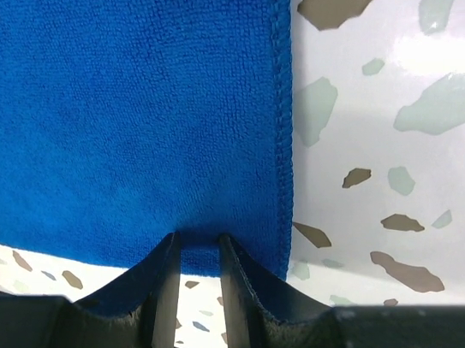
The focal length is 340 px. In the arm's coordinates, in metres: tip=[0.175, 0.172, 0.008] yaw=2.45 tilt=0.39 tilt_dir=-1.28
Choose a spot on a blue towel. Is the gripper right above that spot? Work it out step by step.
Blue towel: pixel (98, 122)
Going straight down, the gripper lands at: (200, 240)
Offset right in the picture ≈ -0.041 m
Offset up in the picture ≈ 0.051 m
Picture right, in the arm's axes = (cos(yaw), sin(yaw)) = (cos(2.45), sin(2.45)) = (-0.770, 0.638)
Picture up, in the arm's axes = (-sin(yaw), cos(yaw)) = (-0.638, -0.770)
Move = offset right × picture right + offset up × picture up = -0.041 × (-0.770, 0.638) + 0.051 × (-0.638, -0.770) = (-0.001, -0.065) m
New position = tip + move = (0.175, 0.172) + (-0.001, -0.065) = (0.174, 0.107) m
Distance to move = √((-0.001)² + (-0.065)²) = 0.065 m
Lined up (within 0.02 m)? 0.065 ≥ 0.02, so no
